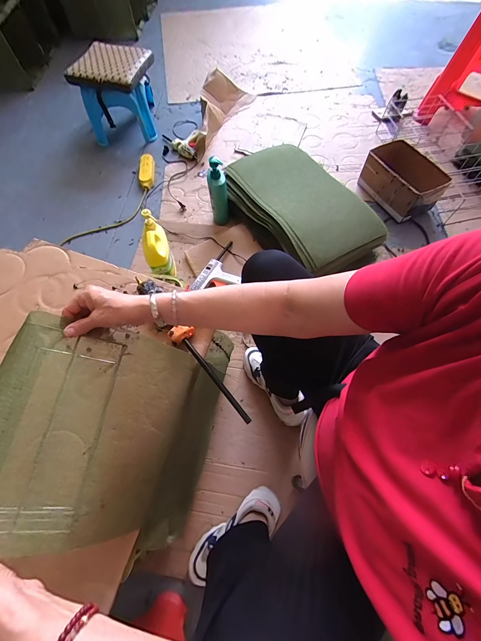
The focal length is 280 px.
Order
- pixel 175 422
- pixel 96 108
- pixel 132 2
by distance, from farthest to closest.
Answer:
1. pixel 132 2
2. pixel 96 108
3. pixel 175 422

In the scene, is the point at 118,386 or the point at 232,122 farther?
the point at 232,122

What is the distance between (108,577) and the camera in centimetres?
42.2

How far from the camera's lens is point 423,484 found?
0.797 ft

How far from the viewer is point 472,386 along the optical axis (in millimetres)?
219

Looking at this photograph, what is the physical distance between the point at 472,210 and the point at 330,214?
0.66 m

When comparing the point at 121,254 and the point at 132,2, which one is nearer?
the point at 121,254

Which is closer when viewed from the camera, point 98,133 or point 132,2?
point 98,133

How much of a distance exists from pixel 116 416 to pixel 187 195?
3.245 ft

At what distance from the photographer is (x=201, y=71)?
1.50 m

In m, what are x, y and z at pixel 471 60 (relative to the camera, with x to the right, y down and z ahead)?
(1.040, -1.173, 1.249)

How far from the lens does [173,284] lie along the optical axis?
25.44 inches

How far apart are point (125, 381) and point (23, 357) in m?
0.19

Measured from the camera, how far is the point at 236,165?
105.3 centimetres

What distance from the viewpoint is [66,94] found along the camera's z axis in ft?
4.88

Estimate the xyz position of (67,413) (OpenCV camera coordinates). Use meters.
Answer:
(-0.317, 0.171, 0.509)

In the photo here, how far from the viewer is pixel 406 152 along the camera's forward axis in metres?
1.13

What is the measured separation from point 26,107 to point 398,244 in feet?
6.64

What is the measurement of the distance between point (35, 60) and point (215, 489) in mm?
2296

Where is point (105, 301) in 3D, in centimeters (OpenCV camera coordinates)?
(-19.1, -2.6, 39.3)

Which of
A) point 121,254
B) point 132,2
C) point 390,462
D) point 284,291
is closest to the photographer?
point 390,462

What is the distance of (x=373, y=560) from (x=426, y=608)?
6.0cm

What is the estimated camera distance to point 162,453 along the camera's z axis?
0.48 m
